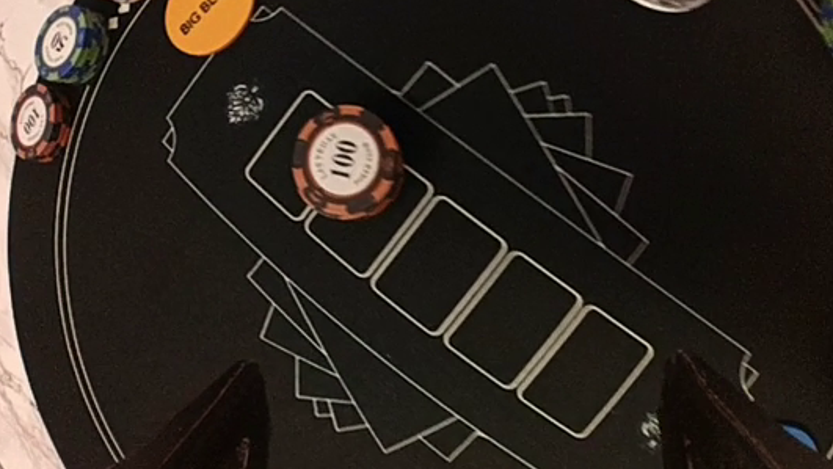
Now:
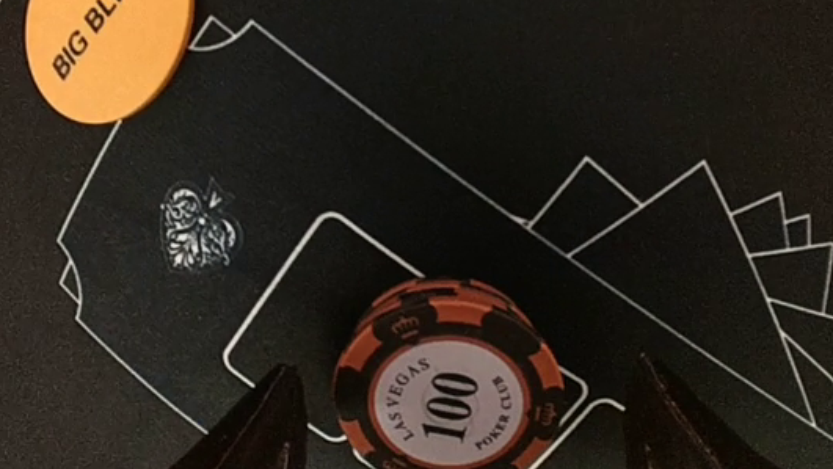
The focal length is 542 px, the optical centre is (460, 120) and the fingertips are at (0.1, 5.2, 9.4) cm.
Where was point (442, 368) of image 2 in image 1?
[341, 138]
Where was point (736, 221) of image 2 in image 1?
[516, 96]
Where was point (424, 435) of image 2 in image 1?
[331, 176]
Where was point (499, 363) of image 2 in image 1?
[366, 135]
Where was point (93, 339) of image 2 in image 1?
[176, 172]
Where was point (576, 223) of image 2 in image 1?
[423, 94]
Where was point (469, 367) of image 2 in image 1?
[353, 137]
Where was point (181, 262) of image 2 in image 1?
[233, 121]
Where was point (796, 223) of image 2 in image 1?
[558, 100]
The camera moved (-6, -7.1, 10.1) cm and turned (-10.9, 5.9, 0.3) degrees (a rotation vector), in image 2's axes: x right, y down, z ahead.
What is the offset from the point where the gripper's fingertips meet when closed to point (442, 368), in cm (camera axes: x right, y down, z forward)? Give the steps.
Same point in image 1: (341, 138)
Lens distortion: large, but it mostly cancels out here
With the camera's turn undone = (341, 138) rotated by (10.9, -5.9, -0.3) degrees = (279, 34)
Shift in y = 34 − 368 = -334 px
Pixels from centre = 34 − 120 = -86 px
Depth = (focal length × move down − pixels from centre × move ahead) / shift = (542 × (-7.1) − (-86) × 10.1) / (-334) = (-3848.2 − (-868.6)) / (-334) = -2979.6 / (-334) = 8.9 cm
Right of the camera ≈ -0.3 cm
Down from the camera ≈ 4.4 cm
Offset = (right, down, depth) − fingertips = (-0.3, 4.4, 8.9) − (0.1, 5.2, 9.4) = (-0.4, -0.8, -0.5) cm
Would closing now pinch that exact spot? yes
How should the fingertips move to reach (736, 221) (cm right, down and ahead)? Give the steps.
Same point in image 1: (516, 96)
Lens distortion: too large to triangulate
Estimated depth ≈ 10.5 cm
Right of the camera ≈ 5.9 cm
Down from the camera ≈ 2.2 cm
Offset = (right, down, depth) − fingertips = (5.9, 2.2, 10.5) − (0.1, 5.2, 9.4) = (5.8, -3.0, 1.1) cm
Would closing now pinch that exact spot? no
